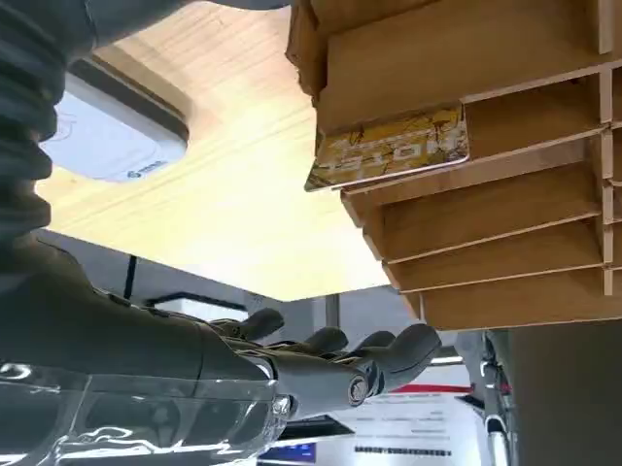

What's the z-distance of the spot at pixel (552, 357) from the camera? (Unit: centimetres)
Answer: Approximately 26.5 cm.
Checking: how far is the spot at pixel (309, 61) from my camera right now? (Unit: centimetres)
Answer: Approximately 17.9 cm.
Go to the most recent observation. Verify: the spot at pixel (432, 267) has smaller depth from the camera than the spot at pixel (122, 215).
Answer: Yes.
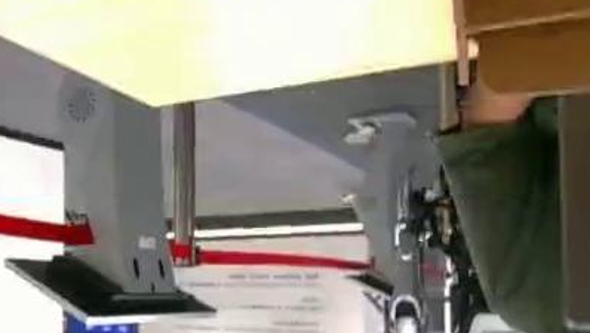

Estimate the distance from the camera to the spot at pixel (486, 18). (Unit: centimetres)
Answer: Approximately 26.0 cm.
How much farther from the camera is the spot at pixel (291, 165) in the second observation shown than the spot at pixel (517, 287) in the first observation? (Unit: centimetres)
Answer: 474.0 cm.
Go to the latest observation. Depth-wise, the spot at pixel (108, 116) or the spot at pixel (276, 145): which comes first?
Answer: The spot at pixel (108, 116).
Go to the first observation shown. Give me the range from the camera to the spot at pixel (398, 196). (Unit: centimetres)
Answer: Approximately 20.7 cm.
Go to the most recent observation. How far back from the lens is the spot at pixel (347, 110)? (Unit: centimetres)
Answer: Approximately 363.0 cm.
